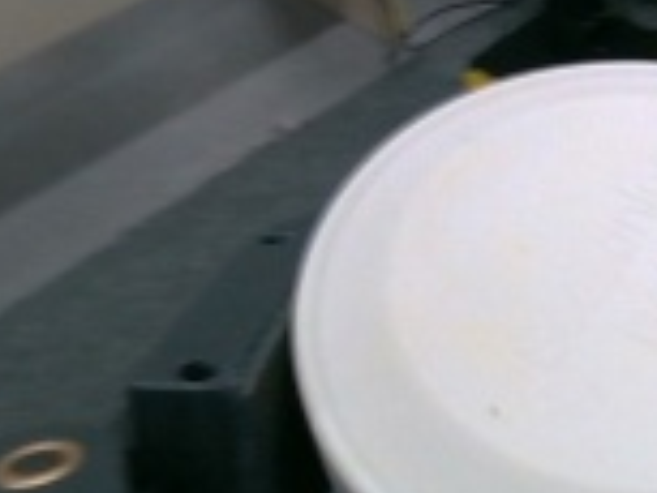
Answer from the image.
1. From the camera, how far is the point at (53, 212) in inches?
67.6 in
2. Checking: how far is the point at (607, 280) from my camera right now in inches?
2.9 in
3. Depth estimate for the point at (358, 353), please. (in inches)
3.0 in
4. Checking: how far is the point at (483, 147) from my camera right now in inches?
3.3 in
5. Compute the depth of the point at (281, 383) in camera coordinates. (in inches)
3.2 in
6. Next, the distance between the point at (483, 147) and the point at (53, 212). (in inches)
66.9 in
